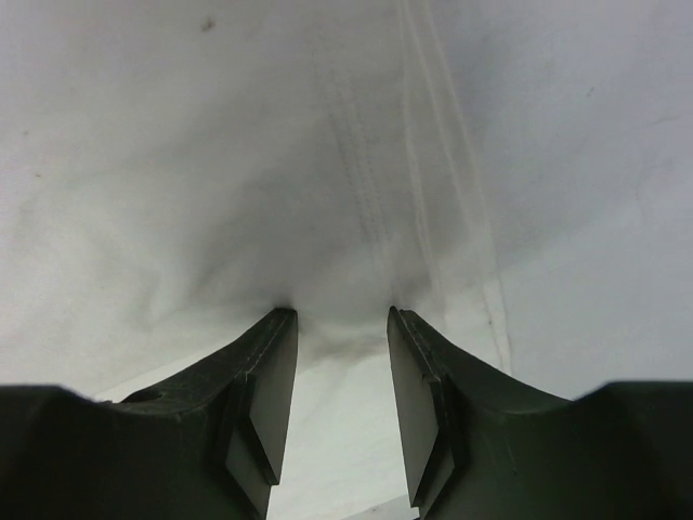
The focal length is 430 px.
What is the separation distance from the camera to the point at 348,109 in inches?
4.23

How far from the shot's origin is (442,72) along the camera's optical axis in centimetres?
10.7

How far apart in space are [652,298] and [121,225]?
0.755 feet

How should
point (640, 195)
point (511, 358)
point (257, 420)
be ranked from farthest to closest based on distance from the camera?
point (511, 358) > point (640, 195) > point (257, 420)

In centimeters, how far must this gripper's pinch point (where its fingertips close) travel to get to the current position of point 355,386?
5.7

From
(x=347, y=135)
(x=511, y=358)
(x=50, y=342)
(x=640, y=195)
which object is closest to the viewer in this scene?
(x=347, y=135)

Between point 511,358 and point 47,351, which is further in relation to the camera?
point 511,358

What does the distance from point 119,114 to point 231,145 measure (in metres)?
0.025

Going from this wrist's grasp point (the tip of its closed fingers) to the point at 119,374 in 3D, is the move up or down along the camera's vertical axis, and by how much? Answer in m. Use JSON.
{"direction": "down", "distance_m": 0.023}

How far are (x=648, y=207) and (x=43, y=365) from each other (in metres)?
0.222

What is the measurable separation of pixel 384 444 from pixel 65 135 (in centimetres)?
21.5

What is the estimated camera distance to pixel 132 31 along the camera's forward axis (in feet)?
0.282

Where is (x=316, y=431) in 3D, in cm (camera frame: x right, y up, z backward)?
(-1.4, -8.6, -21.1)

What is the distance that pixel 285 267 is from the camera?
0.447ft

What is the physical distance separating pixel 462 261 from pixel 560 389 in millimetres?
145

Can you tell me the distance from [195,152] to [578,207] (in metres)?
0.129

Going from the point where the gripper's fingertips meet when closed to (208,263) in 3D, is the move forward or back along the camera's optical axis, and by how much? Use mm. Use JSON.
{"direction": "back", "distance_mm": 21}

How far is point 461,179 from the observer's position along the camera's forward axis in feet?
0.427

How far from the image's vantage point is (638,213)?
0.161 metres

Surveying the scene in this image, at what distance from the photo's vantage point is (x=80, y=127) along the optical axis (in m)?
0.095

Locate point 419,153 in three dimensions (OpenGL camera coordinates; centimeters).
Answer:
(2.1, 3.0, -12.1)

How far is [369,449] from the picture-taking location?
0.239 m

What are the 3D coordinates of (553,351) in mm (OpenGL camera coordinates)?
(107, -47, -215)

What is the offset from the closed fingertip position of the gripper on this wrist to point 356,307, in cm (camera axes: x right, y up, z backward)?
(0.7, 0.1, -0.7)

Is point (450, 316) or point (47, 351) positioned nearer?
point (47, 351)

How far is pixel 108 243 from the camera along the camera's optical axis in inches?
4.56

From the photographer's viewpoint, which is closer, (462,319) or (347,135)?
(347,135)
